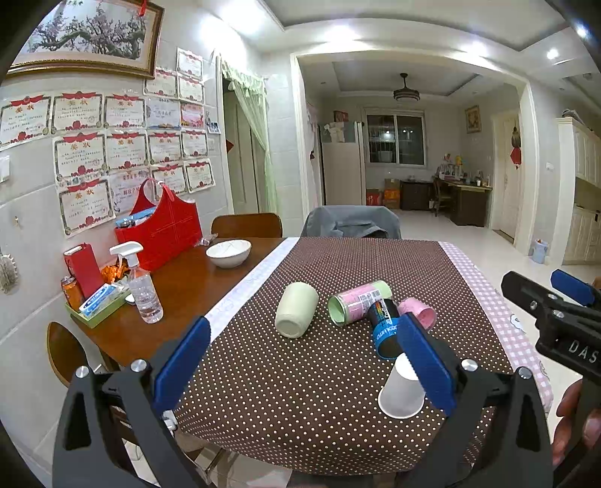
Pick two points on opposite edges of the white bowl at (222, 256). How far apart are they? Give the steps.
True size ≈ 14.6 cm
Opposite edges: (209, 257), (250, 251)
Size in pixels = √((250 - 209)² + (257 - 251)²) = 41 px
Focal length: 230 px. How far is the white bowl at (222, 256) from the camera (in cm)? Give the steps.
Depth = focal length · true size / size in pixels = 230 · 14.6 / 41 = 81.9 cm
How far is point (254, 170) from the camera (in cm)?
245.1
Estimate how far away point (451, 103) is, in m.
3.428
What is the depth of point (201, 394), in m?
0.305
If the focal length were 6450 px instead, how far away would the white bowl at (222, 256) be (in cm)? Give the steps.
Depth = focal length · true size / size in pixels = 6450 · 14.6 / 41 = 2296.8 cm
